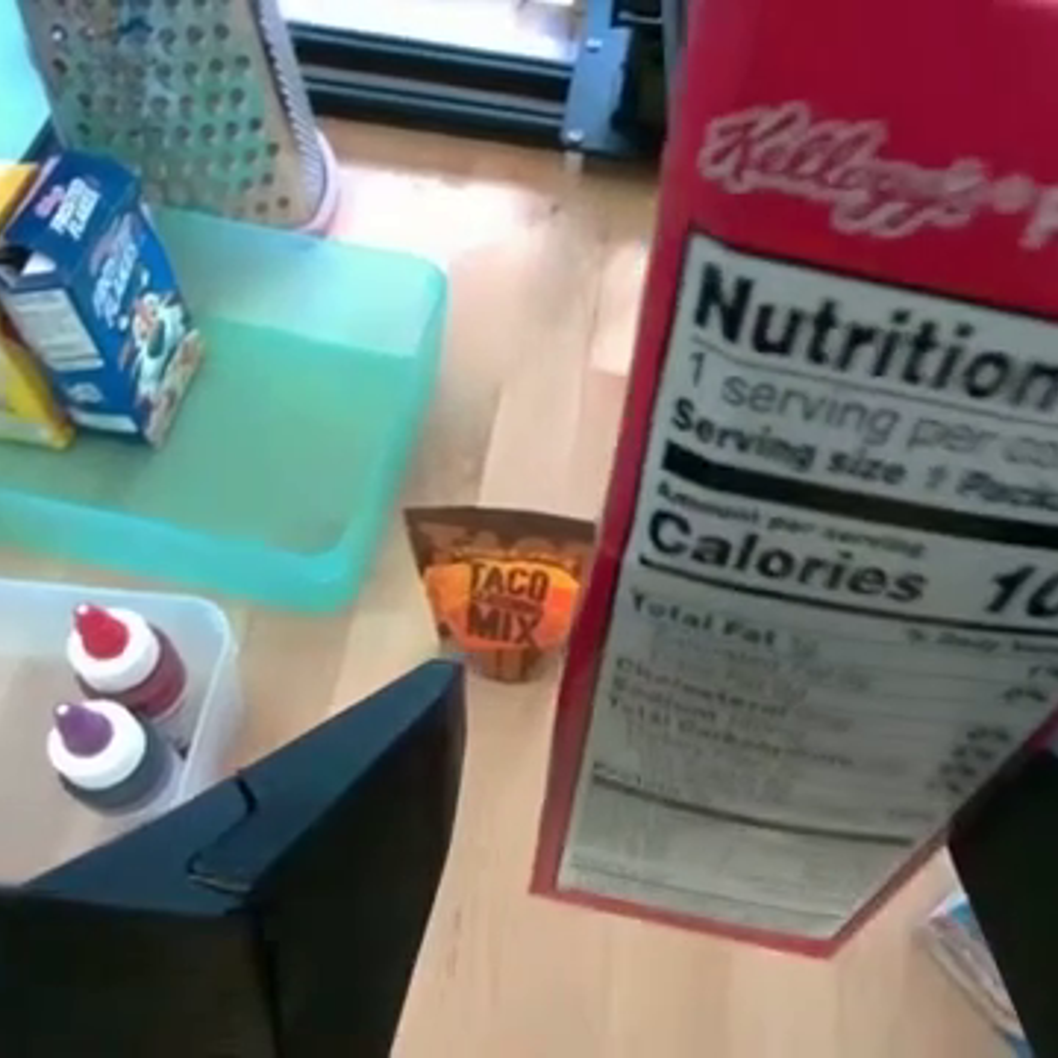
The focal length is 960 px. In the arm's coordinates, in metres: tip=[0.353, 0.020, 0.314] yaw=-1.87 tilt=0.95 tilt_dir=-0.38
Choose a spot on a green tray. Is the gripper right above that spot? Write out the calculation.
Green tray: at (242, 442)
Going straight down, the gripper lands at: (690, 704)
Gap right in the image ≈ -0.170 m
Gap up in the image ≈ 0.277 m
Image right, in the arm's axes = (cos(yaw), sin(yaw)) = (cos(-1.87), sin(-1.87)) = (-0.295, -0.956)
Image up, in the arm's axes = (-sin(yaw), cos(yaw)) = (0.956, -0.295)
Move = gap right × image right + gap up × image up = -0.170 × (-0.295, -0.956) + 0.277 × (0.956, -0.295) = (0.315, 0.081) m
Target = tip + move = (0.353, 0.020) + (0.315, 0.081) = (0.668, 0.101) m
Length of the move = √(0.315² + 0.081²) = 0.325 m
Lined up (within 0.02 m)? 0.325 ≥ 0.02, so no
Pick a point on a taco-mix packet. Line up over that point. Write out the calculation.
Taco-mix packet: at (506, 598)
Going straight down, the gripper lands at: (690, 704)
Gap right in the image ≈ -0.025 m
Gap up in the image ≈ 0.156 m
Image right, in the arm's axes = (cos(yaw), sin(yaw)) = (cos(-1.87), sin(-1.87)) = (-0.295, -0.956)
Image up, in the arm's axes = (-sin(yaw), cos(yaw)) = (0.956, -0.295)
Move = gap right × image right + gap up × image up = -0.025 × (-0.295, -0.956) + 0.156 × (0.956, -0.295) = (0.157, -0.022) m
Target = tip + move = (0.353, 0.020) + (0.157, -0.022) = (0.510, -0.002) m
Length of the move = √(0.157² + (-0.022)²) = 0.159 m
Lined up before the move (within 0.02 m)? 0.159 ≥ 0.02, so no
